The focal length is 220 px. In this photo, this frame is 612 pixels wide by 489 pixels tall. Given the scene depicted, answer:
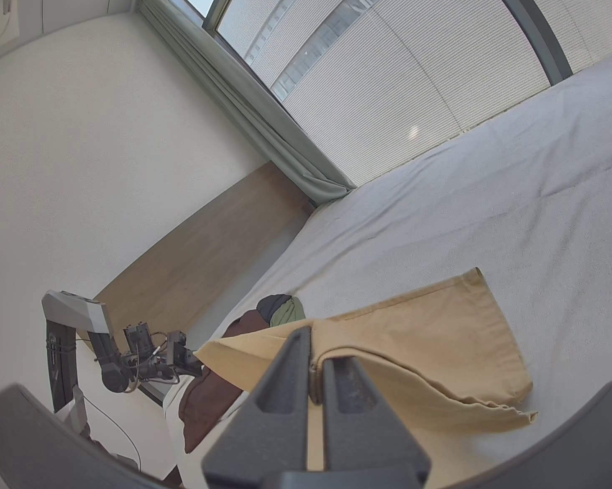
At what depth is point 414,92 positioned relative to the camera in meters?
0.855

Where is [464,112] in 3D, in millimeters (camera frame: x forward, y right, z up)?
(793, 788, 629)

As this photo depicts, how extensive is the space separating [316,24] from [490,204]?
1234mm

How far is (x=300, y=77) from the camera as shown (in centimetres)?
106.8

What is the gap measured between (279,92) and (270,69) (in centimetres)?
17.0

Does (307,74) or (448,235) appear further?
(307,74)

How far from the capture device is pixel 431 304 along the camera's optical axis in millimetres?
327

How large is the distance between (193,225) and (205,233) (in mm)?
75

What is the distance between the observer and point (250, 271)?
3.832 ft

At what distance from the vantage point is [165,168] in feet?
3.408

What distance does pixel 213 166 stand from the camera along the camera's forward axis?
1213 mm

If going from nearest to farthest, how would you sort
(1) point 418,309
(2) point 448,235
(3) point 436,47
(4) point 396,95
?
(1) point 418,309 < (2) point 448,235 < (3) point 436,47 < (4) point 396,95

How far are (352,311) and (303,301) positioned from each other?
227 millimetres

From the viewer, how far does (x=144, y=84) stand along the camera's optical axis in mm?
995

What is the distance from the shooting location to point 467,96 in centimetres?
73.6

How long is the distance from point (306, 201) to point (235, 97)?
85.3 centimetres

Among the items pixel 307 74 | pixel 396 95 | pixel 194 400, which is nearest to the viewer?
pixel 194 400

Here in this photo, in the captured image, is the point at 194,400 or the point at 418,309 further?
the point at 194,400

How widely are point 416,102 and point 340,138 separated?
19.18 inches

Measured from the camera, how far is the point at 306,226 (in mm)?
1302

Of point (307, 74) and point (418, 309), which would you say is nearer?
point (418, 309)

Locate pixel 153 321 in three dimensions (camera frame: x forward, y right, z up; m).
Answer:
(0.836, -0.672, -0.357)

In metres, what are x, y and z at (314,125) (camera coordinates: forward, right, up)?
(1.229, 0.050, 0.741)
